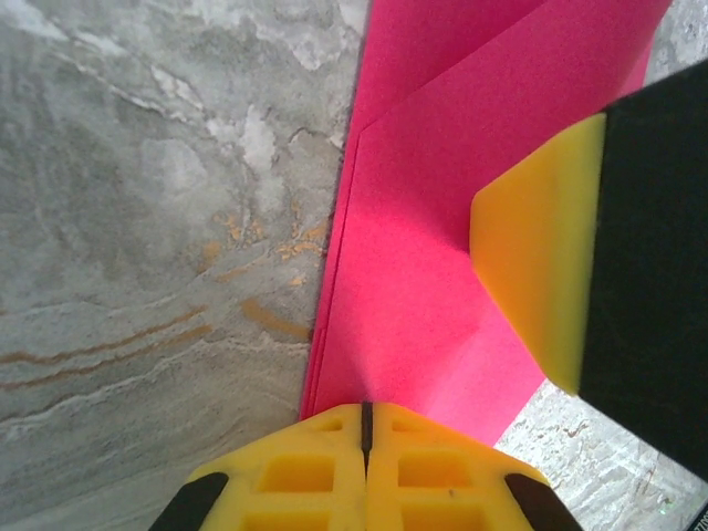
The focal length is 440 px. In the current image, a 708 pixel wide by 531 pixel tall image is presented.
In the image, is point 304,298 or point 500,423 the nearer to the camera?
point 304,298

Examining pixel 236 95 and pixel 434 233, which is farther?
pixel 434 233

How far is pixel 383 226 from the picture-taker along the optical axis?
0.085m

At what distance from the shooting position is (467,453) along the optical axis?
6.9 cm

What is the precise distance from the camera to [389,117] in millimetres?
81

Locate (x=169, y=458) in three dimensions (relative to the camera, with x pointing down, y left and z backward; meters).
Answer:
(0.033, 0.032, -0.073)

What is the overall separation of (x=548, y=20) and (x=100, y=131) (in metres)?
0.096

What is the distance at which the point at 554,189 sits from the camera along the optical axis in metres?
0.055

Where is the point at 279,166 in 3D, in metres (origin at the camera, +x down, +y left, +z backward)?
(-0.017, 0.013, -0.073)

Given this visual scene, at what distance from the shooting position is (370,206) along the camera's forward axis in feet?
0.272

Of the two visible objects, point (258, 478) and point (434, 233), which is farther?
point (434, 233)

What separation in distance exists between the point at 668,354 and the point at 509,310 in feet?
0.081

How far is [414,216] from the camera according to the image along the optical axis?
89 millimetres

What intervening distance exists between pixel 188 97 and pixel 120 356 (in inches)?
1.58

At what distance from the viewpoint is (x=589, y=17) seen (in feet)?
0.349

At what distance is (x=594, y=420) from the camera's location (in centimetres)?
16.0

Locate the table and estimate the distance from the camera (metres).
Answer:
(144, 221), 0.063 metres
